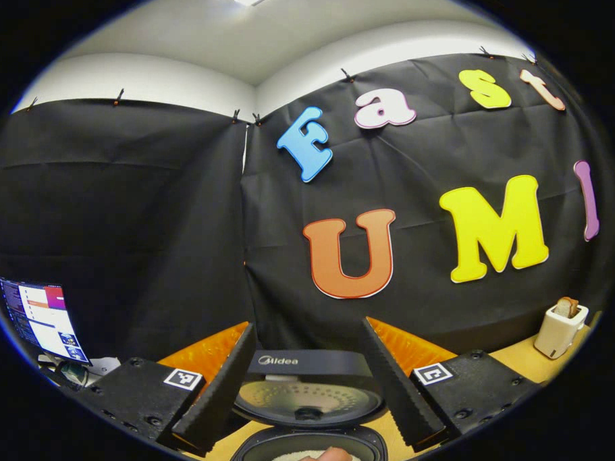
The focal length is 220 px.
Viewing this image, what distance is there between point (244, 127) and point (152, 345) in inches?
47.03

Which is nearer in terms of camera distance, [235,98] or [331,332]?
[331,332]

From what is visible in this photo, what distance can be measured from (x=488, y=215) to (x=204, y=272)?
3.029 ft

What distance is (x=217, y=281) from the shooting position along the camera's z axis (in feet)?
2.379

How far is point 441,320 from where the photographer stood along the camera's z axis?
46.1cm

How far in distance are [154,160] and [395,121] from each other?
0.863 metres

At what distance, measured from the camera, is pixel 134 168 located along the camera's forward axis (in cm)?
54.3

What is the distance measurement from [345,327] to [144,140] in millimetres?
1038

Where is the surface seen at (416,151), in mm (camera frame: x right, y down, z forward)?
(323, -266, 535)

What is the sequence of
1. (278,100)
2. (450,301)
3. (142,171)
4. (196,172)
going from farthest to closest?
(278,100), (196,172), (142,171), (450,301)

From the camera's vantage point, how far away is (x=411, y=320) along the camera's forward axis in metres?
0.507

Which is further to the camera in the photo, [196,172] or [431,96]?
[196,172]

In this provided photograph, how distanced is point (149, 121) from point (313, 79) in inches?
35.31

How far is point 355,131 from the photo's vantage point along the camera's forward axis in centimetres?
66.9

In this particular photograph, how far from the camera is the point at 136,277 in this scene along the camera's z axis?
1.773 ft

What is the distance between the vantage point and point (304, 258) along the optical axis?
0.718 m

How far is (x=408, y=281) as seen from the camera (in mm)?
532

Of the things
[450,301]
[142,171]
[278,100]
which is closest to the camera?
[450,301]

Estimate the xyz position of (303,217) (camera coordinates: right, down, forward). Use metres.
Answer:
(-0.014, -0.055, 0.759)

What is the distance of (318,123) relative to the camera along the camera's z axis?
75.8cm

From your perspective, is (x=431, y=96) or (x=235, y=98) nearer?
(x=431, y=96)

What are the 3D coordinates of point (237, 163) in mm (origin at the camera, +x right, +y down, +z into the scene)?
(-324, -354, 916)

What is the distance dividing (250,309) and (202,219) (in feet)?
1.437
